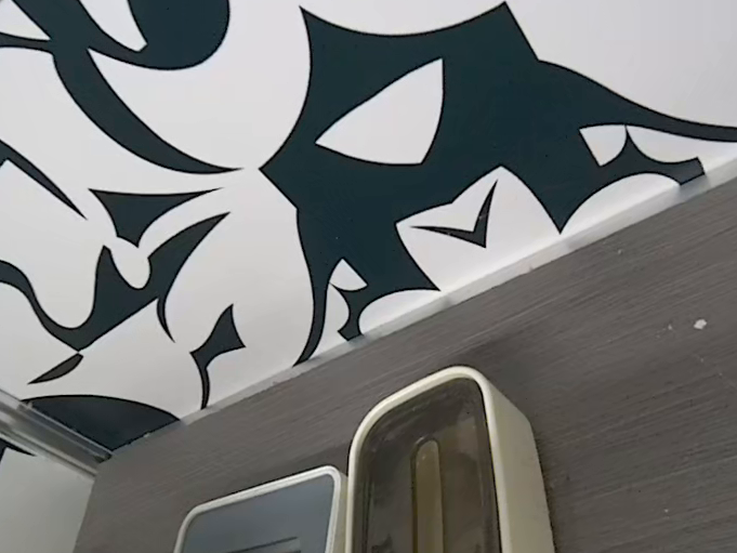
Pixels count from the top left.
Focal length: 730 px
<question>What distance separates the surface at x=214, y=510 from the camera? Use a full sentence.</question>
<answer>From the lens, the surface at x=214, y=510 is about 590 mm away.</answer>
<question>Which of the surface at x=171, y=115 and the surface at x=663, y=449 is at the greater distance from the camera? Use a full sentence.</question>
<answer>Of the surface at x=171, y=115 and the surface at x=663, y=449, the one with the larger depth is the surface at x=171, y=115.</answer>
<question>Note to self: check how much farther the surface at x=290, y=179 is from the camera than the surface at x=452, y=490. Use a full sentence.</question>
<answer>Seen from the camera, the surface at x=290, y=179 lies further off than the surface at x=452, y=490 by about 174 mm.</answer>
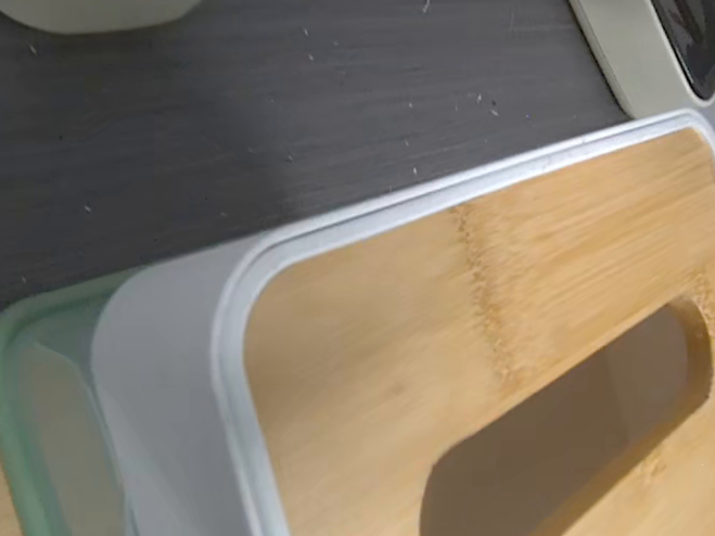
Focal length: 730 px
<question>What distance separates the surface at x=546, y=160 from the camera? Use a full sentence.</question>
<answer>From the lens, the surface at x=546, y=160 is about 163 mm away.</answer>
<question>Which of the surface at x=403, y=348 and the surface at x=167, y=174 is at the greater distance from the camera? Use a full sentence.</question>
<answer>Of the surface at x=403, y=348 and the surface at x=167, y=174, the one with the larger depth is the surface at x=167, y=174.</answer>
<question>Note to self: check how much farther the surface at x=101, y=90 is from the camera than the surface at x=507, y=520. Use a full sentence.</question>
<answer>Seen from the camera, the surface at x=101, y=90 lies further off than the surface at x=507, y=520 by about 212 mm.</answer>
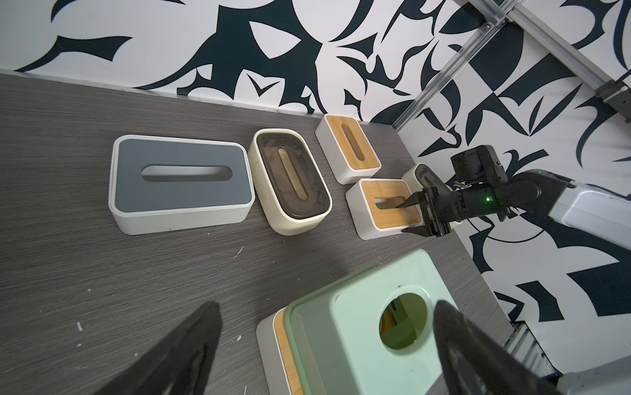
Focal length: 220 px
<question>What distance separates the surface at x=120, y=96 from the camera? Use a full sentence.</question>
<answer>From the lens, the surface at x=120, y=96 is about 407 mm away.</answer>
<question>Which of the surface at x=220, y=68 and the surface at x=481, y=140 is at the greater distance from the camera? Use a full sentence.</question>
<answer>Of the surface at x=220, y=68 and the surface at x=481, y=140, the one with the larger depth is the surface at x=481, y=140.</answer>
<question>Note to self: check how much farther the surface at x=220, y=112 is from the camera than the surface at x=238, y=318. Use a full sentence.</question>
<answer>Seen from the camera, the surface at x=220, y=112 lies further off than the surface at x=238, y=318 by about 180 mm.</answer>
